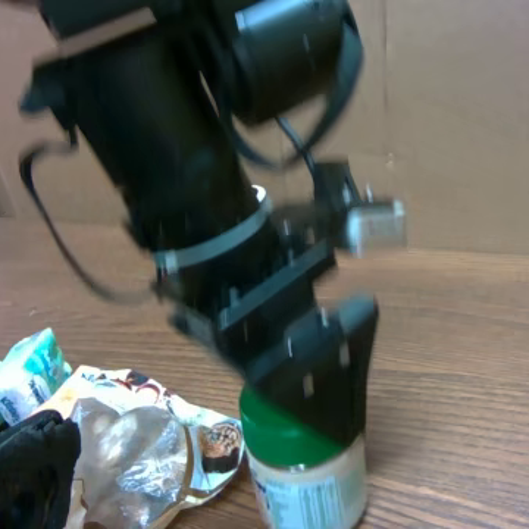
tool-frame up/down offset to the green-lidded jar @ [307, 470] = down by 13.4 cm
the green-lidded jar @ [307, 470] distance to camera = 25.1 cm
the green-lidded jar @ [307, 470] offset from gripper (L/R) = left by 0.8 cm
